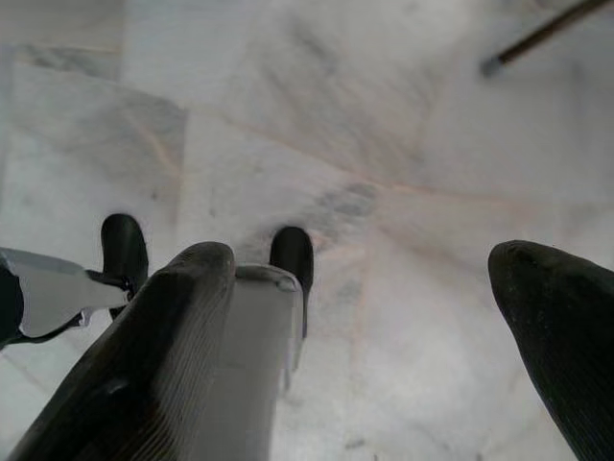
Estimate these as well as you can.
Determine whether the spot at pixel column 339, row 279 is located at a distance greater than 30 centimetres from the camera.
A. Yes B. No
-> A
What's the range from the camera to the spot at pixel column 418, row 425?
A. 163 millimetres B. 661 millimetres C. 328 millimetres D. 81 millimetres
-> B
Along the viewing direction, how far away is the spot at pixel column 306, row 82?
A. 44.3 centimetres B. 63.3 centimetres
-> B
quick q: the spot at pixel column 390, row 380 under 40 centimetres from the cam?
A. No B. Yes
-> A
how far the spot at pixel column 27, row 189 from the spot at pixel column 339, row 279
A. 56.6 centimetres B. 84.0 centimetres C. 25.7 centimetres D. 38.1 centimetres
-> A
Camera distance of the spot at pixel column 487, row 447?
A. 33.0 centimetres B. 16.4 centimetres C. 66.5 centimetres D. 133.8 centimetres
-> C
